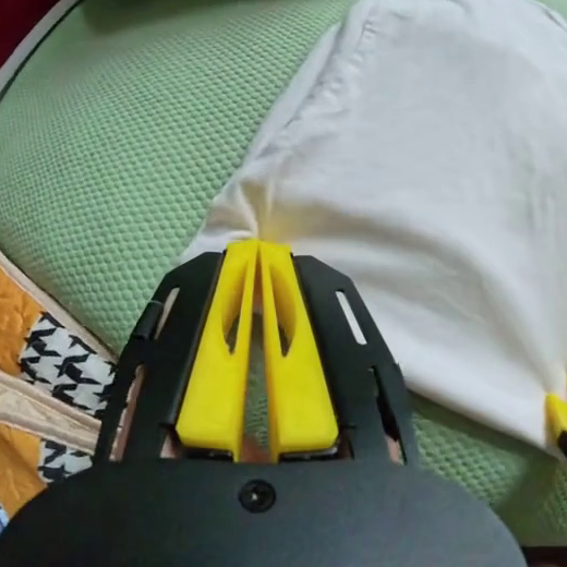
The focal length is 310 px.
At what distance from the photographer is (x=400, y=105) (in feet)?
0.626

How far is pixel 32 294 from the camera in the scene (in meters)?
0.189

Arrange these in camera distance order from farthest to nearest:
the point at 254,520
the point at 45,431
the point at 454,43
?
the point at 454,43, the point at 45,431, the point at 254,520

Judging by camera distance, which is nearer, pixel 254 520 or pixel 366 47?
pixel 254 520

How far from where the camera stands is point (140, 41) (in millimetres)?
227

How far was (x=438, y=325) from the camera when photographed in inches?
6.56

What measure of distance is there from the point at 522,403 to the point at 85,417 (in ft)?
0.948

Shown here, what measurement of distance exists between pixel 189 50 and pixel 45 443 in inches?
13.20

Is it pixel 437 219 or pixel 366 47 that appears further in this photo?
pixel 366 47

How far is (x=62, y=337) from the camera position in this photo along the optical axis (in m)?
0.184

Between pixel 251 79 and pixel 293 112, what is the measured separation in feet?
0.172

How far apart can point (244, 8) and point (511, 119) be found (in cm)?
26.1

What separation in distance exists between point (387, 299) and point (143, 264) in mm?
150

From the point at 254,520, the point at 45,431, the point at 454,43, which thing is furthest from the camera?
the point at 454,43

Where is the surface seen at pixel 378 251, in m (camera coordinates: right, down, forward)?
(0.056, -0.018, 0.175)

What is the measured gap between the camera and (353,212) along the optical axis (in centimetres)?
17.5

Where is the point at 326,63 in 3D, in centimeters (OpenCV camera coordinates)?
(3.6, -17.0, 20.2)

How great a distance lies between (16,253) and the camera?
0.644 feet

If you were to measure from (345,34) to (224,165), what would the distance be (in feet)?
0.542

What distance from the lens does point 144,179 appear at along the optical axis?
19.1 centimetres

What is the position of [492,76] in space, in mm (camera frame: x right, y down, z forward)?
(174, -164, 181)

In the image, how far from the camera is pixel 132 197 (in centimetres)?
18.9
